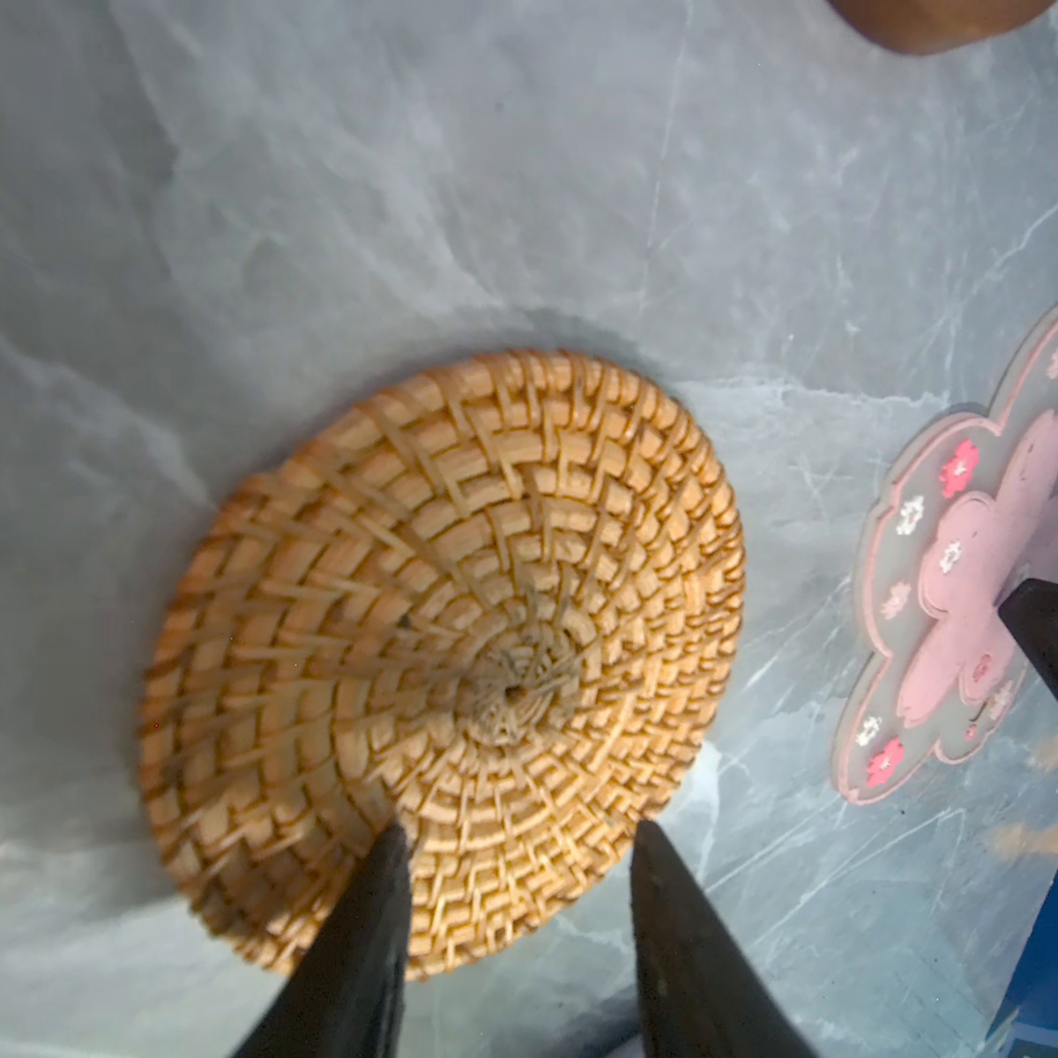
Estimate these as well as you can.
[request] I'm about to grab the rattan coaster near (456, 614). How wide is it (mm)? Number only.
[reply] 104
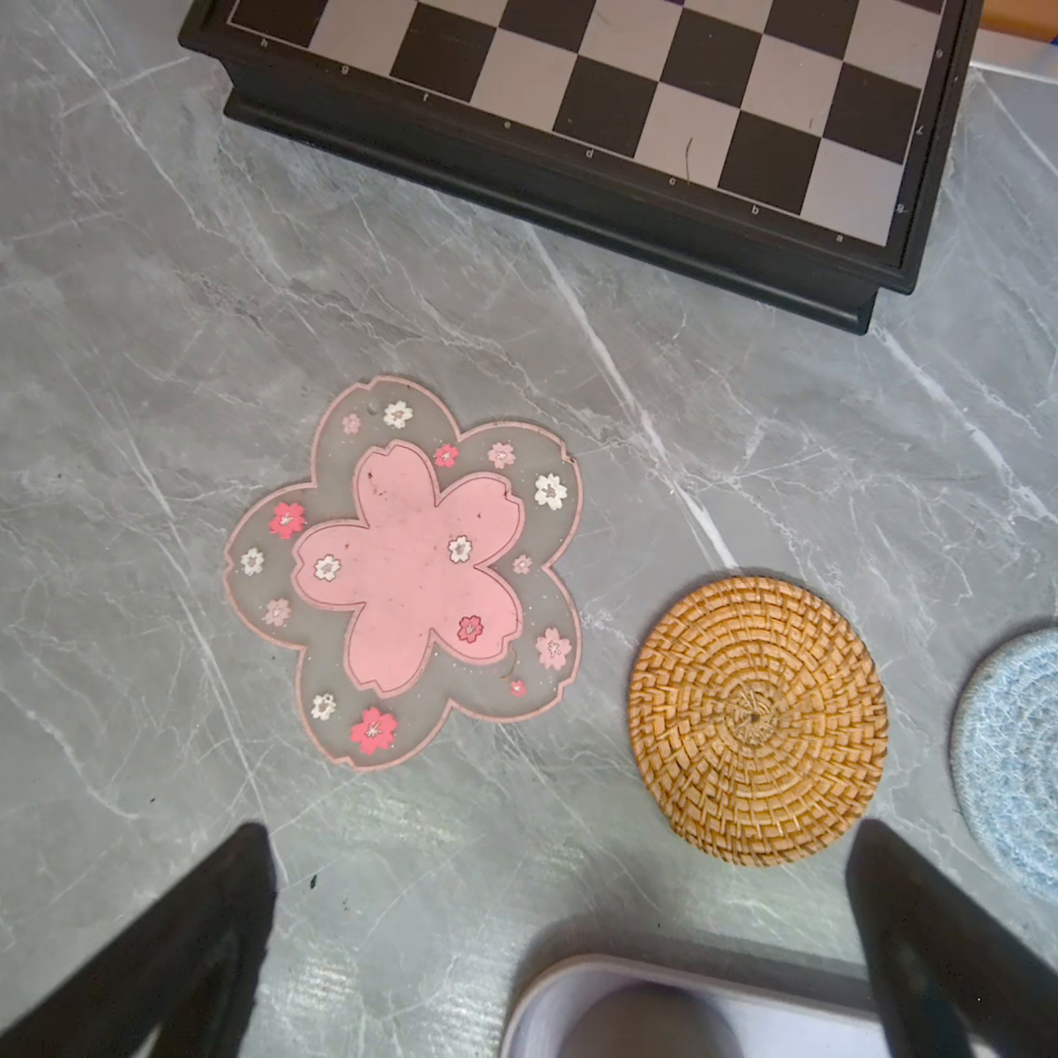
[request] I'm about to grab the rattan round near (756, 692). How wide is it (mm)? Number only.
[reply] 107
